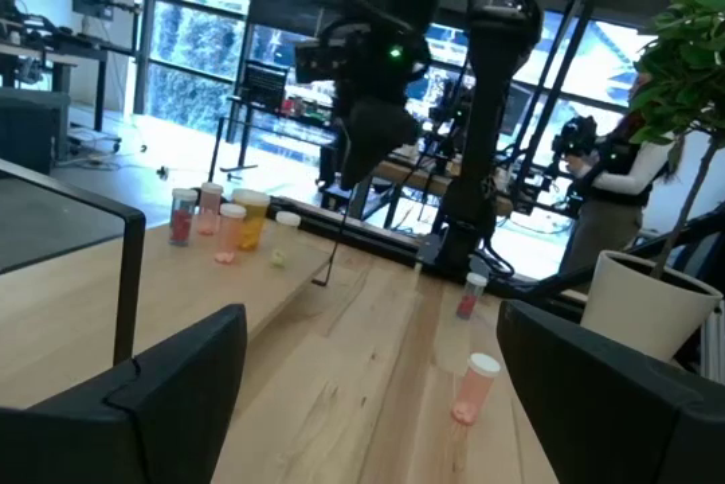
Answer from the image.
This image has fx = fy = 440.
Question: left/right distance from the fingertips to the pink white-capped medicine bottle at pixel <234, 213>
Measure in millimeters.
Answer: About 120 millimeters left, I think.

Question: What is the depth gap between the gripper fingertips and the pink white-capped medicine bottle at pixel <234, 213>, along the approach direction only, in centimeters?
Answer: Approximately 37.2 centimeters.

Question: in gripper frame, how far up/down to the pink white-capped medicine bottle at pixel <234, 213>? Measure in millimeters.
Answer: Move the gripper 75 millimeters down.

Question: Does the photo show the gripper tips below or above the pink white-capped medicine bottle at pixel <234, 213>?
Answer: In the photo, the gripper tips are below the pink white-capped medicine bottle at pixel <234, 213>.

